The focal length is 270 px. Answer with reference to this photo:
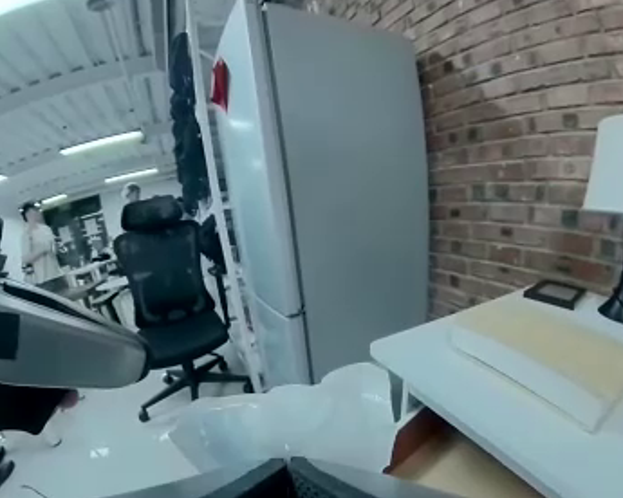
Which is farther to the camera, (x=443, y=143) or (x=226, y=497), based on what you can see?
(x=443, y=143)

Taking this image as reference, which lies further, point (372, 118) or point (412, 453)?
point (372, 118)

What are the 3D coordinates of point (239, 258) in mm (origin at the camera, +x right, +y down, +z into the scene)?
(-309, 36, 1160)

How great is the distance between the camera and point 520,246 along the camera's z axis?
2.288ft

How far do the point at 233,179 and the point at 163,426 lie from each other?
50.43 inches

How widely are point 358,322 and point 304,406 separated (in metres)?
0.741

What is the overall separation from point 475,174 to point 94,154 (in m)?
4.760

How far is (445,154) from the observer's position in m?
0.903

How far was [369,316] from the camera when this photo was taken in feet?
2.750

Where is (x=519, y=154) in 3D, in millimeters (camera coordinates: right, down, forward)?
(562, -287, 675)

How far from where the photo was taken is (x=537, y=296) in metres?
0.494

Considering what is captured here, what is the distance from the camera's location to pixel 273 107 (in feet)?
2.162

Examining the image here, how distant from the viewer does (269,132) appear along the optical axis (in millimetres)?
657

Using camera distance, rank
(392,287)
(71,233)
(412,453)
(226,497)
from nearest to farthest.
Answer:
(226,497) < (412,453) < (392,287) < (71,233)

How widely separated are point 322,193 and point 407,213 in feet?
1.018

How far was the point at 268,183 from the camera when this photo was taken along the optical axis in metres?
0.669

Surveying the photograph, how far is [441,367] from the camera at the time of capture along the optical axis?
317 millimetres

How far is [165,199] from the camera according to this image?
5.117ft

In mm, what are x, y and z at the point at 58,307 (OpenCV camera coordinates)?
(-142, 24, 118)

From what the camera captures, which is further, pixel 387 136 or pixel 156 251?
pixel 156 251

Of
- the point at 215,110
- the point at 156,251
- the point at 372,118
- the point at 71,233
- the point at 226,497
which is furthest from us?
the point at 71,233

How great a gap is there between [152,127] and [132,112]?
371 mm

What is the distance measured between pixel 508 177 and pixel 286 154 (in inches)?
24.19
